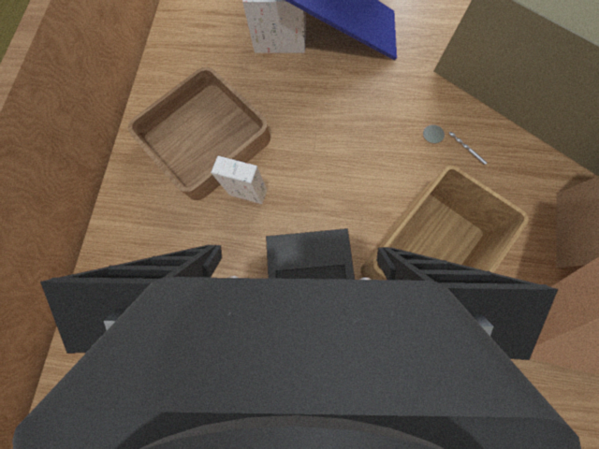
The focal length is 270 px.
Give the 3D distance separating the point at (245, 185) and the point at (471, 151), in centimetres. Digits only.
26

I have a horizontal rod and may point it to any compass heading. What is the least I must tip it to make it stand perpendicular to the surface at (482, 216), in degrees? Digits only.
0

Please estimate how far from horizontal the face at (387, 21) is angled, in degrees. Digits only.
29

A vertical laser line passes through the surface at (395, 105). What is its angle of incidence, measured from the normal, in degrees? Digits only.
0

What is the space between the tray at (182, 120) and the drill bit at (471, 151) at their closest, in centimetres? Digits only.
21

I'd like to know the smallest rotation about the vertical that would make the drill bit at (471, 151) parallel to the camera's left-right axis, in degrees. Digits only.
51

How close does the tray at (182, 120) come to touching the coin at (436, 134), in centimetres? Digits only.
18

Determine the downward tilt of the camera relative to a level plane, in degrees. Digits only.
75

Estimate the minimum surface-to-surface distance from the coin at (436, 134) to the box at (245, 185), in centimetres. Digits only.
20

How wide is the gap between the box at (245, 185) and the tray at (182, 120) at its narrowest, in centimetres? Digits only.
1

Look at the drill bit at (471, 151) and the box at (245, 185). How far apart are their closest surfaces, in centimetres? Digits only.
22

